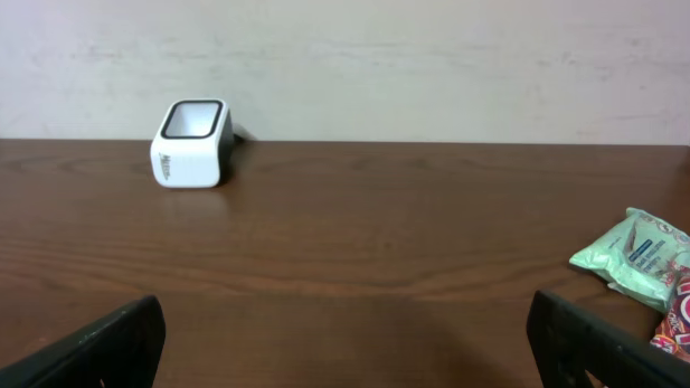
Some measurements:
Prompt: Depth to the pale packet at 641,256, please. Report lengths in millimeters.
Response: Around 333 mm.

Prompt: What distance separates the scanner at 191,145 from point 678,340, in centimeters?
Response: Around 50.4 cm.

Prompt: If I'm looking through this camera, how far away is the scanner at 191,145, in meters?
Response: Around 0.453 m.

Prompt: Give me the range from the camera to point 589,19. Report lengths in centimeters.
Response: Around 50.2 cm.

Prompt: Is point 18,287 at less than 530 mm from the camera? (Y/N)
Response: Y.

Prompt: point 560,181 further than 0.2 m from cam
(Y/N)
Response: Y.

